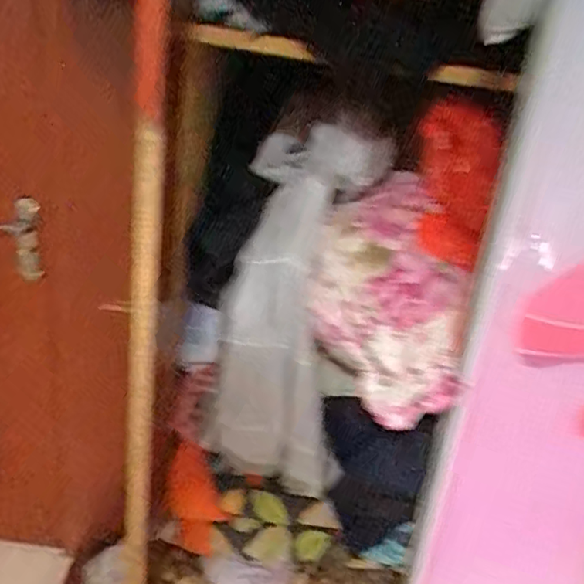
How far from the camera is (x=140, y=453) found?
2.214 feet

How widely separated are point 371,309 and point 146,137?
286 mm

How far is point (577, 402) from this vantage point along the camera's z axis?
24.32 inches

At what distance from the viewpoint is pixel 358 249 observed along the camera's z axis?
1.998 ft

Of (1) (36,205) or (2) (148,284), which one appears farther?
(1) (36,205)

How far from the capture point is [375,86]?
0.757 metres

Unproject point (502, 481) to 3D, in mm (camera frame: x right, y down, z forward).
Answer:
(262, 236, 689)

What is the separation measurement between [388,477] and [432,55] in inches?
19.38

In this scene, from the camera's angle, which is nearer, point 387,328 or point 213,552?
point 387,328

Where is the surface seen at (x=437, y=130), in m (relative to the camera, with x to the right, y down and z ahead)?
(0.173, -0.191, 0.657)

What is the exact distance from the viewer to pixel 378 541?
2.438 feet

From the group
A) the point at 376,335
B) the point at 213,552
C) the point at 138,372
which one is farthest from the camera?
the point at 213,552

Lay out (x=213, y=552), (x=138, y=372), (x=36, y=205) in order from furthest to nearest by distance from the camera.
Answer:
(x=36, y=205), (x=213, y=552), (x=138, y=372)

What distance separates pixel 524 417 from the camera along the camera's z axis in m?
0.642

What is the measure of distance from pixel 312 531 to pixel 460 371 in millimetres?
335

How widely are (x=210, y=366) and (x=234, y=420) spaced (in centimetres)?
11.0

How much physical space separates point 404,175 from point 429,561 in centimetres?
51.7

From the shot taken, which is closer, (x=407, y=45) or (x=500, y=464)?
(x=407, y=45)

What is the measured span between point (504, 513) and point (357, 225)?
0.417m

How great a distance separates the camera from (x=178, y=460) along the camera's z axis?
0.817 m

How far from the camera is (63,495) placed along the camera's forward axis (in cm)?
145.2

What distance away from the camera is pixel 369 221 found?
62.6cm

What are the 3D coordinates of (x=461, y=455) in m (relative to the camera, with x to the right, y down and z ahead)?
(0.211, 0.204, 0.689)
